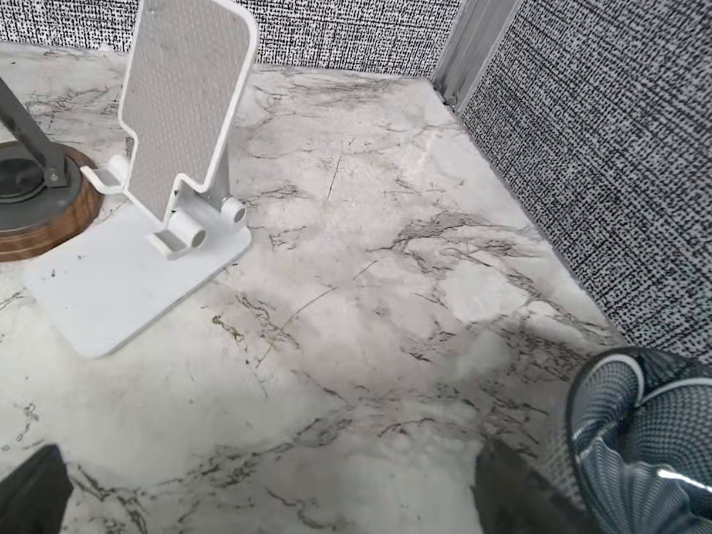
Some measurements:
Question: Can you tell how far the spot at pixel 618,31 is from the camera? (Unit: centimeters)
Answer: 35.0 centimeters.

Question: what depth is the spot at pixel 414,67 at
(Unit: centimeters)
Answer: 47.7 centimeters.

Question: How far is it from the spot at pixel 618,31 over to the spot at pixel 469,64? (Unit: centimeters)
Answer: 14.8 centimeters.

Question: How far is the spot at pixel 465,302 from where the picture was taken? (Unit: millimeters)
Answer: 258 millimeters.

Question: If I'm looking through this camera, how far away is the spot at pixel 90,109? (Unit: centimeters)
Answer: 25.7 centimeters.

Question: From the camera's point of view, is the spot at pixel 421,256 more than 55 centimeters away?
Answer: No.

